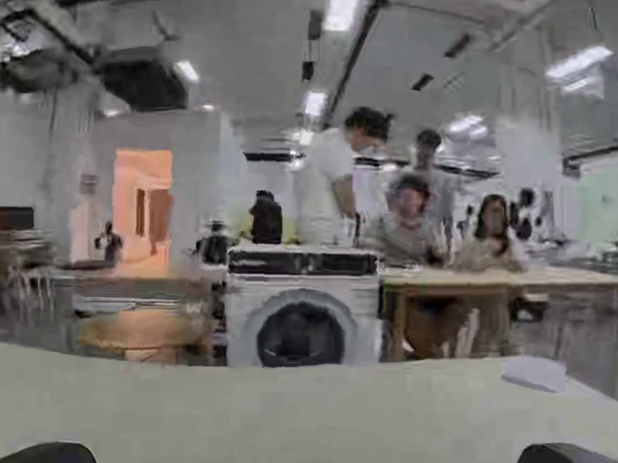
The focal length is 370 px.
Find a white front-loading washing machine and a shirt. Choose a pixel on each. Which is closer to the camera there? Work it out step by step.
White front-loading washing machine: pixel (299, 307), depth ≈ 137.4 cm
Shirt: pixel (328, 160), depth ≈ 189.6 cm
Comparison: 137.4 < 189.6
Closer: white front-loading washing machine
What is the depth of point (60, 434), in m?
0.48
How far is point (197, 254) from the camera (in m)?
2.72
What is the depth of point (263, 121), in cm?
814.9
